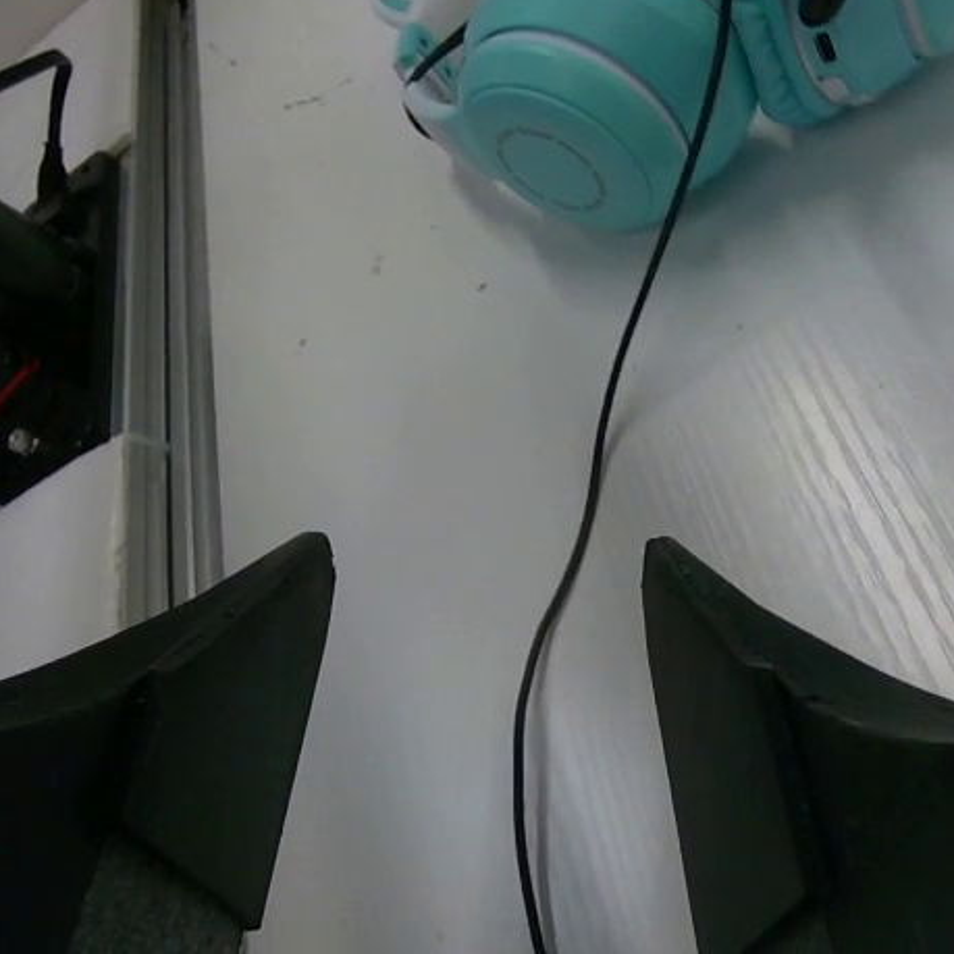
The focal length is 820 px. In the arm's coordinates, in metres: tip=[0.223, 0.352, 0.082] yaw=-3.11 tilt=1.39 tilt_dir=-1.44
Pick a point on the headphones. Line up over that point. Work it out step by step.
Headphones: pixel (568, 92)
Spot straight below the gripper: (619, 641)
Offset right in the picture ≈ 0.021 m (measured parallel to the ground, though from here the point appears left of the landing spot)
Offset up in the picture ≈ 0.112 m
Picture right, in the arm's axes = (cos(yaw), sin(yaw)) = (cos(-3.11), sin(-3.11)) = (-1.000, -0.032)
Picture up, in the arm's axes = (-sin(yaw), cos(yaw)) = (0.032, -1.000)
Move = offset right × picture right + offset up × picture up = 0.021 × (-1.000, -0.032) + 0.112 × (0.032, -1.000) = (-0.017, -0.113) m
New position = tip + move = (0.223, 0.352) + (-0.017, -0.113) = (0.206, 0.239) m
Length of the move = √((-0.017)² + (-0.113)²) = 0.114 m
Lined up before moving (within 0.02 m)? 0.114 ≥ 0.02, so no
